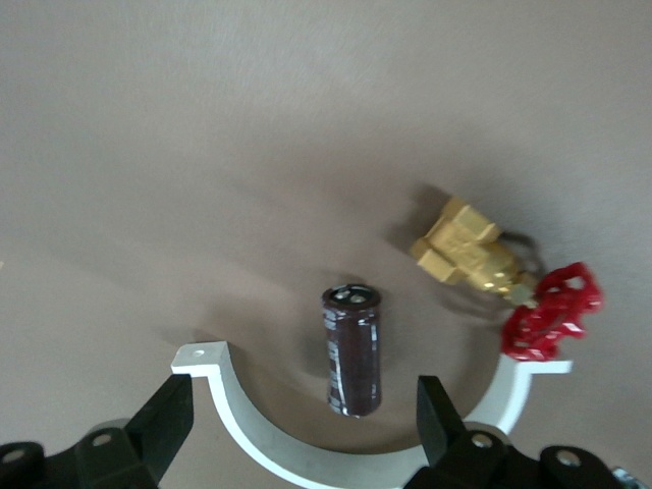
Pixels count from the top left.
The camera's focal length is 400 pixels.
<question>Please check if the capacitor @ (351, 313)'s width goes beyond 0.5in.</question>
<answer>yes</answer>
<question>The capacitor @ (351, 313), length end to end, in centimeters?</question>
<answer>6.7cm</answer>
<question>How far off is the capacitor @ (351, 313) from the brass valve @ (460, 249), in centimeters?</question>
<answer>5.7cm</answer>
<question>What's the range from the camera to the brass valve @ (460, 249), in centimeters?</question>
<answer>17.5cm</answer>
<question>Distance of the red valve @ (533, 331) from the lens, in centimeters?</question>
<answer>16.6cm</answer>
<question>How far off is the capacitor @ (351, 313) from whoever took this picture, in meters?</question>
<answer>0.185m</answer>
